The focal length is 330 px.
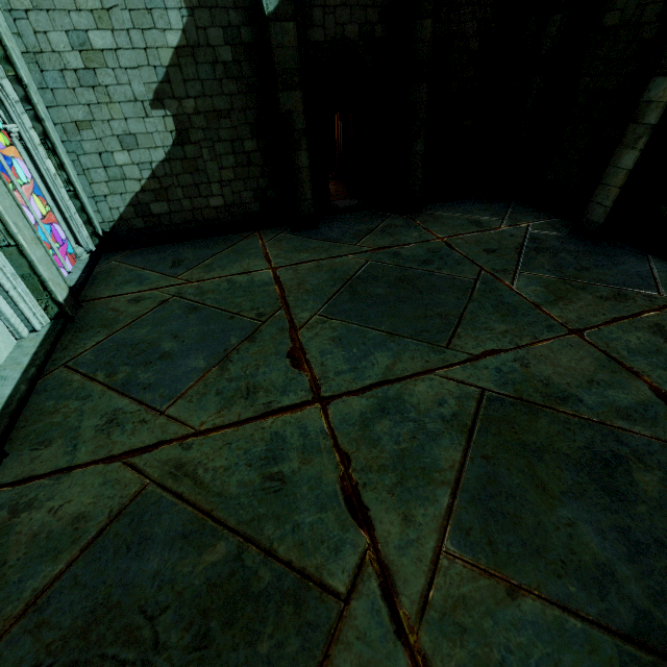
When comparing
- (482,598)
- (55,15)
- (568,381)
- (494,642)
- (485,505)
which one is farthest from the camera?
(55,15)

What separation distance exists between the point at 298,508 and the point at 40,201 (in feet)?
28.0

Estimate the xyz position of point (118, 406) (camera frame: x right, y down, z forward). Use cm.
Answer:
(-293, 100, 455)

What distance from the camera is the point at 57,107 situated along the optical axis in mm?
7027

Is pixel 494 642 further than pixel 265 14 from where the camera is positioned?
No

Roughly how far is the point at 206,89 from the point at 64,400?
718 cm

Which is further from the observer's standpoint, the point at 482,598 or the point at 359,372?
the point at 359,372

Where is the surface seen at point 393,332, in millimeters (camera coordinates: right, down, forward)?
(998, -9, 5555)

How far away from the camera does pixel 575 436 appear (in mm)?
3926

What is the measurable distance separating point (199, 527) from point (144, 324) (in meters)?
4.01

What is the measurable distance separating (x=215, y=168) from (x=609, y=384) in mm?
9188

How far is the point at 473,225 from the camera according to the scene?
898 centimetres

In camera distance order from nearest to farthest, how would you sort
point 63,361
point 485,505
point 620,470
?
point 485,505, point 620,470, point 63,361

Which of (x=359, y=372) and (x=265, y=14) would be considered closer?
(x=359, y=372)

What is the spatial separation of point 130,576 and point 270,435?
5.86ft

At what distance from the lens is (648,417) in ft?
13.4

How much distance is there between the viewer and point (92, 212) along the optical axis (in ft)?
26.6

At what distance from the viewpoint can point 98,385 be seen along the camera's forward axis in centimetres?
488

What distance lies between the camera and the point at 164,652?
260 cm

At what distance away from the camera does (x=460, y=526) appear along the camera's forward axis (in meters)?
3.21

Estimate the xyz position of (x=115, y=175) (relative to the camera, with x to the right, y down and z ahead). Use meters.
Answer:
(-5.19, -3.75, 7.93)

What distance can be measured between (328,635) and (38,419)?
446cm

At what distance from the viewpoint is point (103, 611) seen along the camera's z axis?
111 inches
